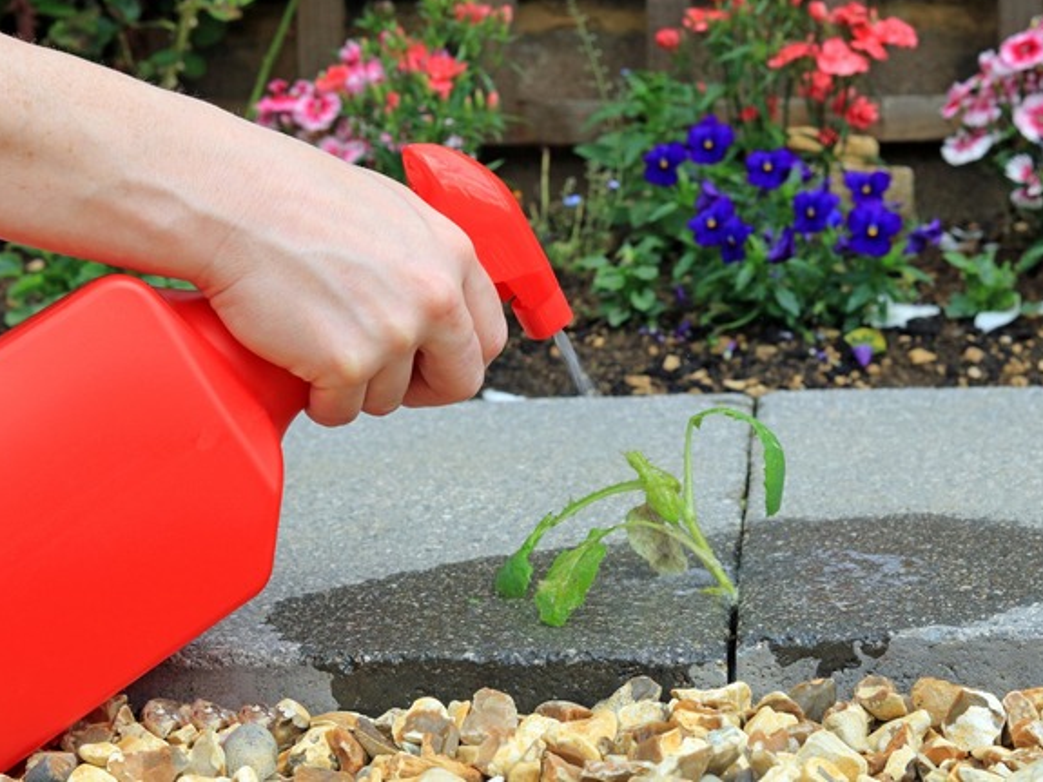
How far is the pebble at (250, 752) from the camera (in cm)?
122.9
